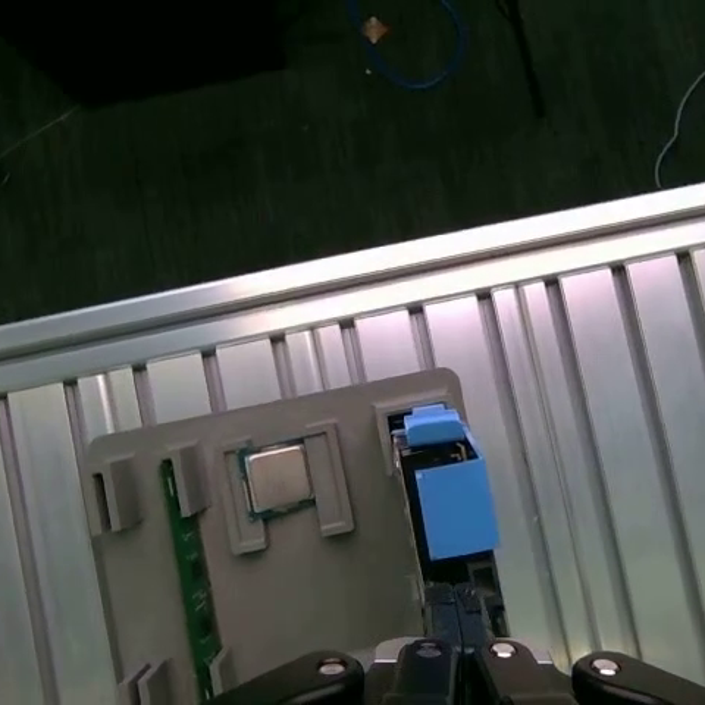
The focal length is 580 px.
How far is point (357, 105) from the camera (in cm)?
116.9
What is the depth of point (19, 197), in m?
1.140
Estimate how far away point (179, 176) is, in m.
1.147
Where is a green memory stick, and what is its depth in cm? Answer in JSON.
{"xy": [188, 589], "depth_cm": 28.9}
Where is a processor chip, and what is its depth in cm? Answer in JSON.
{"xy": [279, 476], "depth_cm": 30.6}
